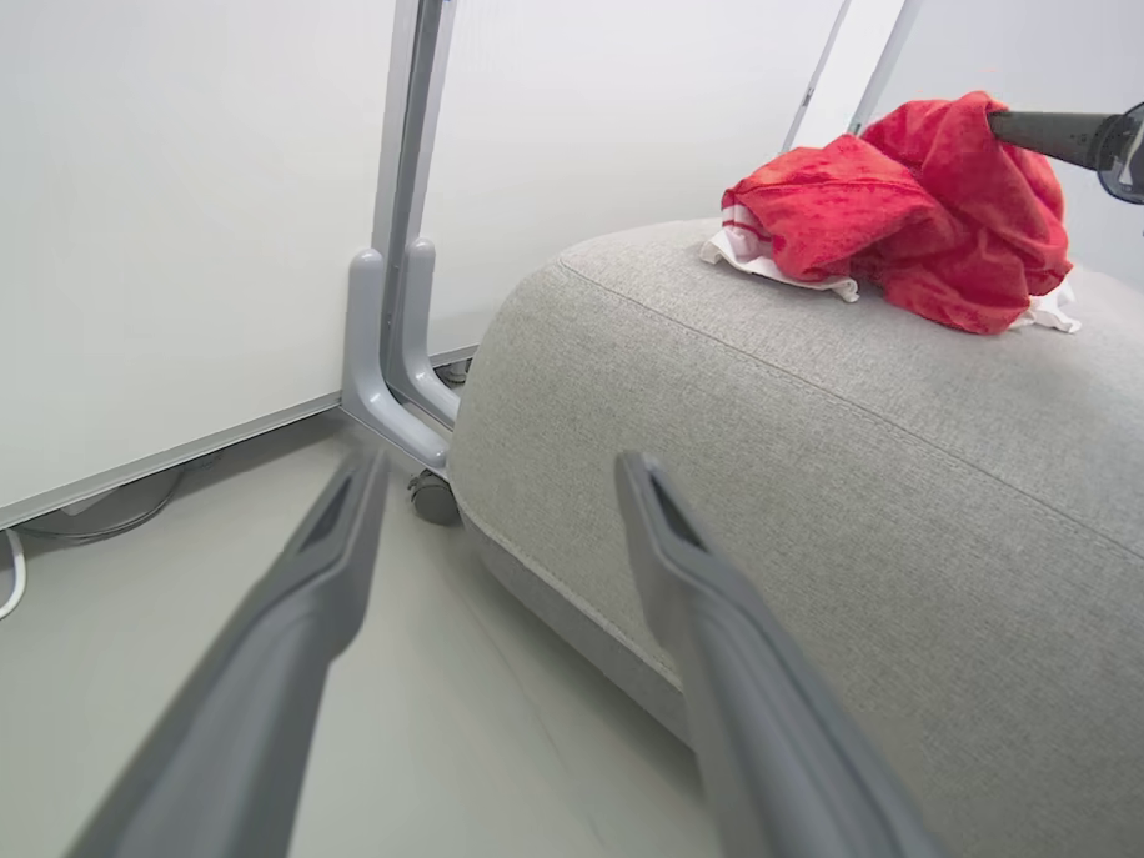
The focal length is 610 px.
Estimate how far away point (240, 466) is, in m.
0.68
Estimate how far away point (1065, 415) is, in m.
0.31
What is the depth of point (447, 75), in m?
0.59
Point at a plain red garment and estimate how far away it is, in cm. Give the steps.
Position in the image: (914, 209)
Opposite edges: (801, 279), (1055, 177)
Apparent size = √((1055 − 801)² + (279 − 177)²) = 274 px
Physical size ≈ 15.7 cm
Distance = focal length × physical size ÷ apparent size = 610 × 15.7 ÷ 274 = 35.0 cm
